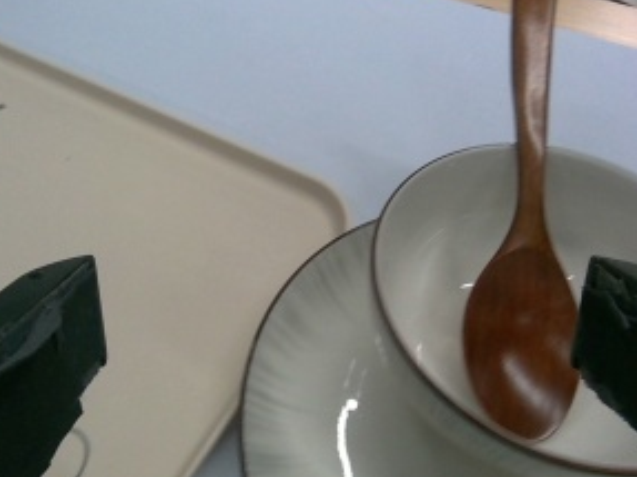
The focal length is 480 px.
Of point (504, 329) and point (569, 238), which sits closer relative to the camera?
point (504, 329)

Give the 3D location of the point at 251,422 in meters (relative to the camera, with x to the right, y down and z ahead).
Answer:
(-0.024, 0.065, 0.168)

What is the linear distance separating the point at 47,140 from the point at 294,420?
22.8cm

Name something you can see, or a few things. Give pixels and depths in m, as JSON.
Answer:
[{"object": "plate", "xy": [314, 420], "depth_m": 0.187}, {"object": "spoon", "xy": [524, 333], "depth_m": 0.168}, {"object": "bowl", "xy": [445, 234], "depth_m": 0.196}]

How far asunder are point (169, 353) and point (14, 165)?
162mm

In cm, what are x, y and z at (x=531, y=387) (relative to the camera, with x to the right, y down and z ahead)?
(6.9, 4.9, 16.0)

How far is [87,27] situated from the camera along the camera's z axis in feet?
1.192

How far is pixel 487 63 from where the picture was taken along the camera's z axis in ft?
1.114

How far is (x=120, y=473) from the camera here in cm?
18.0

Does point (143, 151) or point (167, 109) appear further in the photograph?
point (167, 109)

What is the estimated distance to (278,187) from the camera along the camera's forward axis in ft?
0.872

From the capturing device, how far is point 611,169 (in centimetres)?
18.1

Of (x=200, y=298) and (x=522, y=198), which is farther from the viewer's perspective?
(x=200, y=298)

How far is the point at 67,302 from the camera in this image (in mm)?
74

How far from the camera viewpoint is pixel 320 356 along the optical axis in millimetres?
202

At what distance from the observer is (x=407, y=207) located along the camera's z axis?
0.176 m

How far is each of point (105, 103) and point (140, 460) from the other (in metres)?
0.222

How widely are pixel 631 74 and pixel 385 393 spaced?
11.07 inches
